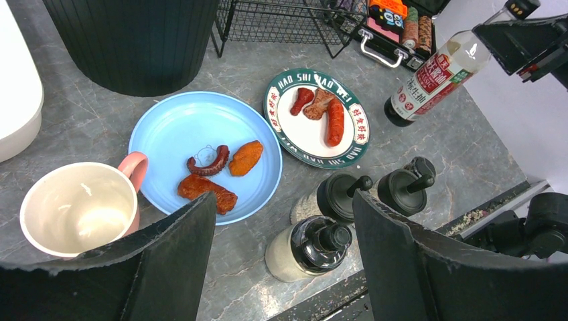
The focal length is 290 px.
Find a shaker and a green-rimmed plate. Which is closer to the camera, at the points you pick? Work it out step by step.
Shaker: at (306, 251), depth: about 29.0 cm
Green-rimmed plate: at (301, 132), depth: about 48.5 cm
Comparison: 29.0 < 48.5
Answer: shaker
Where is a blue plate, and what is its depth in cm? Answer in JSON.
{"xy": [197, 120], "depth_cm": 42.1}
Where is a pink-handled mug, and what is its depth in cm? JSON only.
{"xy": [80, 212], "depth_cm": 30.1}
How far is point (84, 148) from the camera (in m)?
0.356
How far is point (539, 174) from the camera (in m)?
0.713
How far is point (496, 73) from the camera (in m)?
0.744
